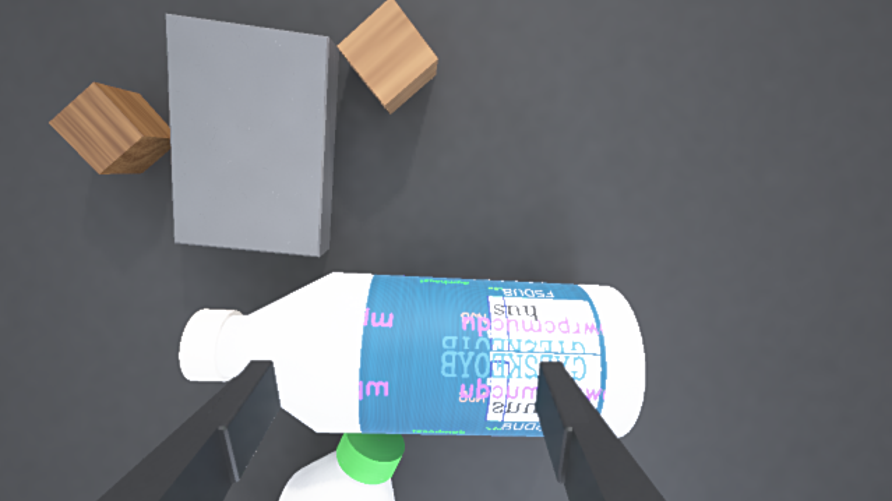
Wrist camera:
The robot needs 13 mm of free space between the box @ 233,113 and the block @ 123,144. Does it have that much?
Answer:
No
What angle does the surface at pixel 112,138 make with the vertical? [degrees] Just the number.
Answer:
90
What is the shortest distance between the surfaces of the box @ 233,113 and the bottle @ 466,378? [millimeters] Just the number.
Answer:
9
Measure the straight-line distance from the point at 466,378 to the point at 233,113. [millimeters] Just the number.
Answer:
142
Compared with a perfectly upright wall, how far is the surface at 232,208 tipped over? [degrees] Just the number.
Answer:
90
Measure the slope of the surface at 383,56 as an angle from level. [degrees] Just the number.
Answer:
0
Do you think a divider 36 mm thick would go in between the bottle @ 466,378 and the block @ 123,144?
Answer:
Yes
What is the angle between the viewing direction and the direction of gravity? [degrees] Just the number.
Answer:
12
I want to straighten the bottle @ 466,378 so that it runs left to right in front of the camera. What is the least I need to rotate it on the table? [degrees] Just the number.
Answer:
4
